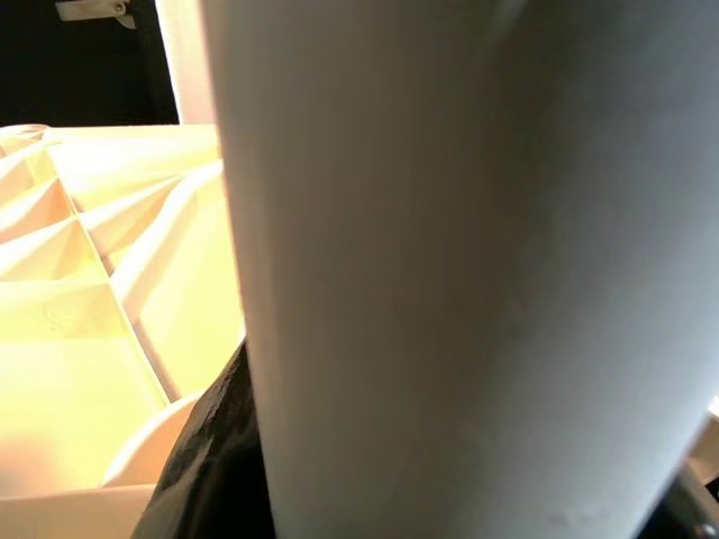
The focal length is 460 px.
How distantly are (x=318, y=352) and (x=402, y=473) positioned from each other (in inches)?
0.84

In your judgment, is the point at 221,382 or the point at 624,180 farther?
the point at 221,382

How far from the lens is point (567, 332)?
0.053 metres

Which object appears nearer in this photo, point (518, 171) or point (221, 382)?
point (518, 171)

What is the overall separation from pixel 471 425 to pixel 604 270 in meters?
0.025

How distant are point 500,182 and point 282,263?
0.093ft

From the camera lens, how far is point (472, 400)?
5.7 cm

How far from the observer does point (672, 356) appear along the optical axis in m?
0.056

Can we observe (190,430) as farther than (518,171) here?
Yes

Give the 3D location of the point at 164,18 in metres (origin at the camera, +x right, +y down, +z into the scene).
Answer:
(-0.251, -0.316, 0.583)

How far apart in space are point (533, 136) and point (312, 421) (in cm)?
4.6

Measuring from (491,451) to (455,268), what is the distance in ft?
0.088

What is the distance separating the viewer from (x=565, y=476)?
0.202 ft

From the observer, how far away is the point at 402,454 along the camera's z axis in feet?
0.202

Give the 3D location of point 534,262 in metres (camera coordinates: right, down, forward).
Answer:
(0.019, 0.000, 0.050)

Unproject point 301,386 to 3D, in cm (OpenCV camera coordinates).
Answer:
(-0.8, 1.7, 6.2)

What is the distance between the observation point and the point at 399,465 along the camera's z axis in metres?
0.062

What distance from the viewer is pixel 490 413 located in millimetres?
58

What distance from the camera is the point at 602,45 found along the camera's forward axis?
4.3 centimetres

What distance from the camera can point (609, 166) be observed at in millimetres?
46
